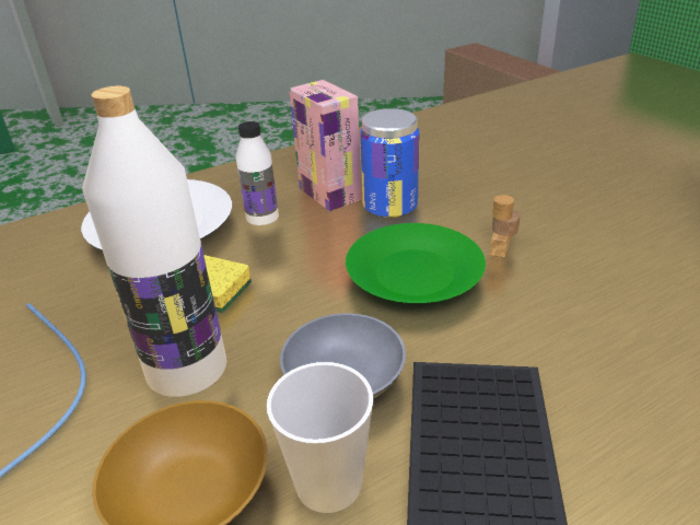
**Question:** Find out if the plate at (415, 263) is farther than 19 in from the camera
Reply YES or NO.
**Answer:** YES

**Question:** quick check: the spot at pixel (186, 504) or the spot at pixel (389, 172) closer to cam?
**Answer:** the spot at pixel (186, 504)

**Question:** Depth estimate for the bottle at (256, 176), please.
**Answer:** ~34.7 in

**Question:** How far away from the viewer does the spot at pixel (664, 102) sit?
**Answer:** ~49.4 in

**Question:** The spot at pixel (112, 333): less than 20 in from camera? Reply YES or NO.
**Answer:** NO

